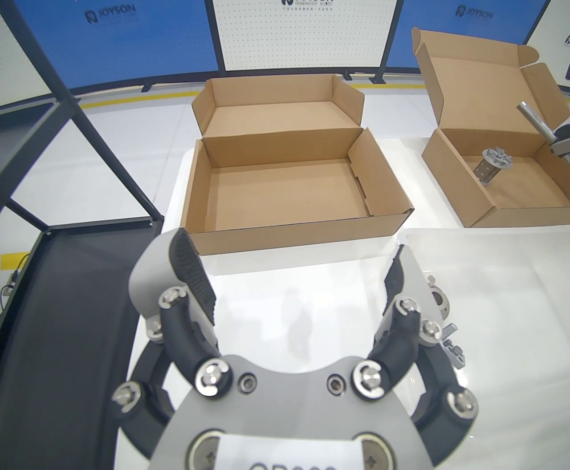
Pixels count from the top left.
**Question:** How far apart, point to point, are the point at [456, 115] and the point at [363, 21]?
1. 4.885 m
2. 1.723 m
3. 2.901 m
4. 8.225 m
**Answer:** 2

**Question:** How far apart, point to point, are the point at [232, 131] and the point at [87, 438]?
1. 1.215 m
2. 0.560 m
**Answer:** 2

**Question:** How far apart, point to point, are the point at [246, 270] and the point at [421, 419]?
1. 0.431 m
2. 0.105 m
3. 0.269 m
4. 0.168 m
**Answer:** 3

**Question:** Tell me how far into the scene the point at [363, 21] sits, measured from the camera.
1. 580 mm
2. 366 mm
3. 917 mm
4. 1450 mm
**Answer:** 4

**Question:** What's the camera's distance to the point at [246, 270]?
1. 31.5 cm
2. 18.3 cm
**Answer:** 1

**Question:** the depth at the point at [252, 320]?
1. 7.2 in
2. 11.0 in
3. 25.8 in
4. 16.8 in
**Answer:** 2

